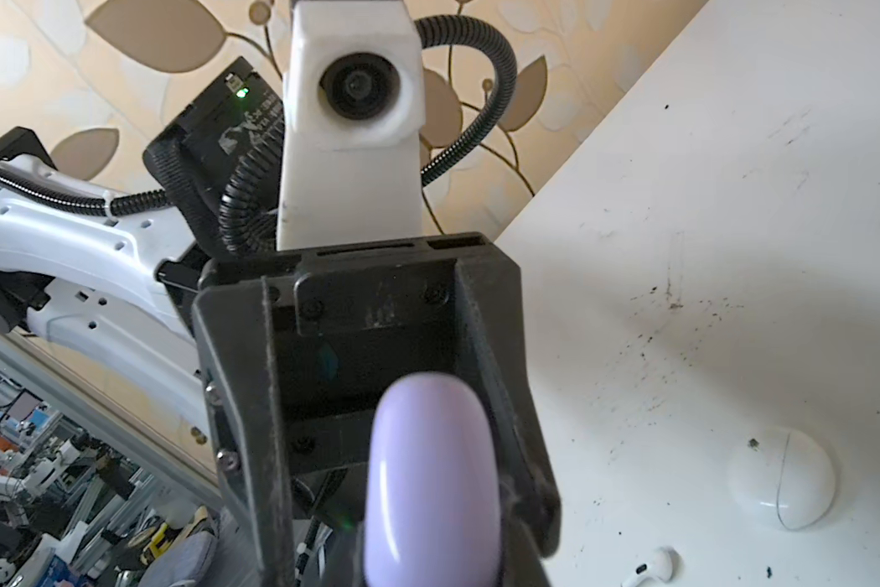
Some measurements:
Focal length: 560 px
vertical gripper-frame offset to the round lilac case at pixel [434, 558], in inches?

Up by 0.7 inches

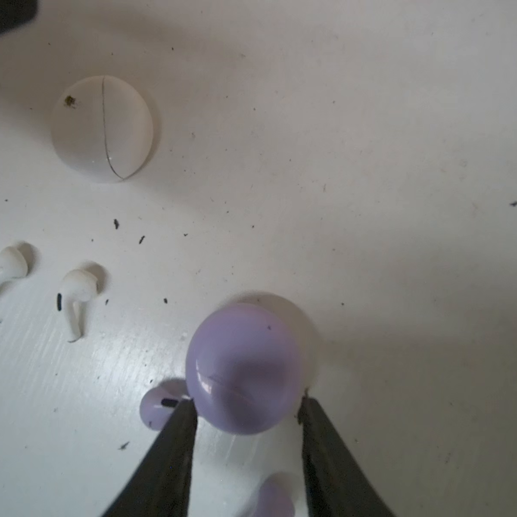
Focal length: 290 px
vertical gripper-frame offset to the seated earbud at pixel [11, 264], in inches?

Up by 0.7 inches

